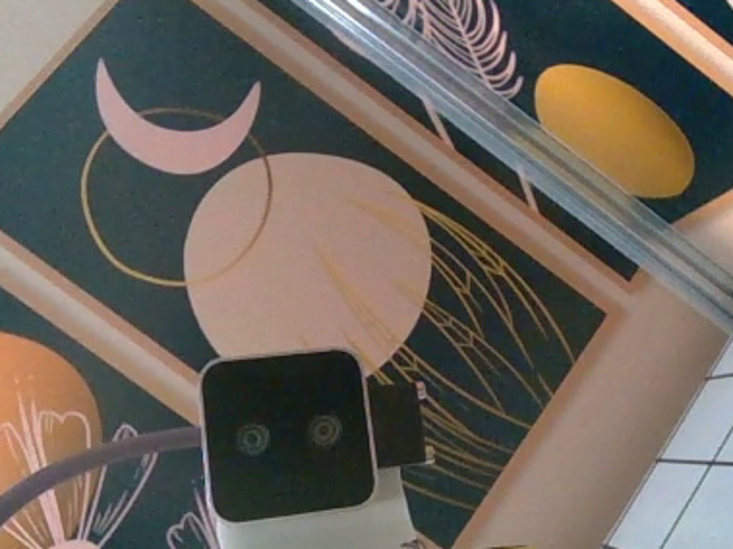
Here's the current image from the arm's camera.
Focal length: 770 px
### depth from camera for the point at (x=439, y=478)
76.1 cm, roughly.

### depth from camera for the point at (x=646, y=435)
78.3 cm, roughly.

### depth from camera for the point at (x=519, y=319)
80.6 cm, roughly.

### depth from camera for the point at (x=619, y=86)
68.1 cm, roughly.

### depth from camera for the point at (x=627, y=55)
64.3 cm, roughly.

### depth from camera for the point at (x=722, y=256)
78.3 cm, roughly.

